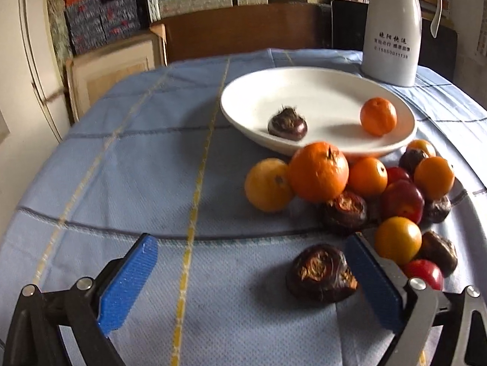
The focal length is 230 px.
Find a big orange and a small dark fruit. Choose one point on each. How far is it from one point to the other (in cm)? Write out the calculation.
Big orange: pixel (317, 169), depth: about 14.9 cm
Small dark fruit: pixel (319, 275), depth: about 12.2 cm
Offset across the image: about 6.3 cm
Depth offset = 14.9 - 12.2 = 2.7 cm
Total distance = sqrt(offset across the image^2 + depth offset^2) = sqrt(6.3^2 + 2.7^2) = 6.9 cm
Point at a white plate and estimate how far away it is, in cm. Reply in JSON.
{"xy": [329, 98], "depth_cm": 33.6}
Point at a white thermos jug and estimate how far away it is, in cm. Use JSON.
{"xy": [392, 33], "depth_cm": 34.7}
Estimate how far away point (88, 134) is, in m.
0.318
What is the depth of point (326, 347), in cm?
10.4
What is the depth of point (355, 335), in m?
0.107
